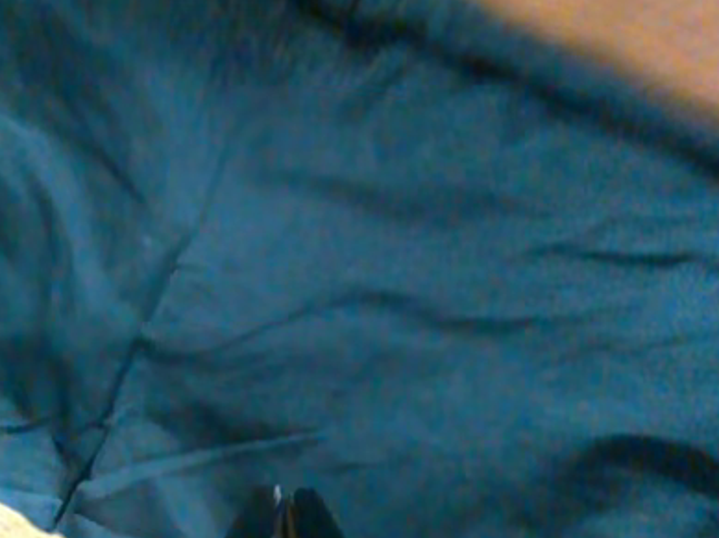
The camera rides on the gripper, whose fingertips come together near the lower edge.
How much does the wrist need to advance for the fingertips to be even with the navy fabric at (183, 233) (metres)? 0.180 metres.
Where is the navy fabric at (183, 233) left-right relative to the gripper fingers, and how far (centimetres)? Should be 4.5 centimetres left.
